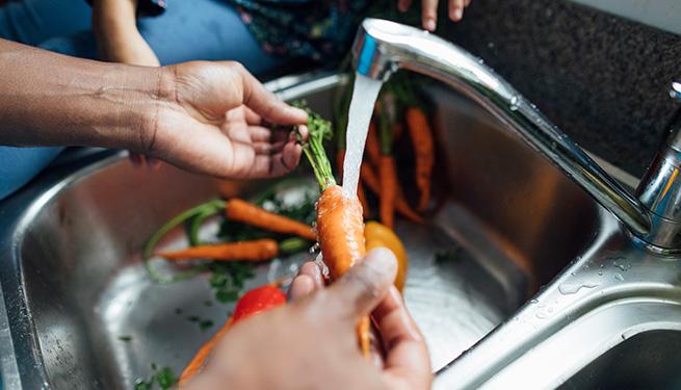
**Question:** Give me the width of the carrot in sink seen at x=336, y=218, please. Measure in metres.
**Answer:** 0.035 meters.

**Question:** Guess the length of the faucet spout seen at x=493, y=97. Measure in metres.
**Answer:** 0.247 meters.

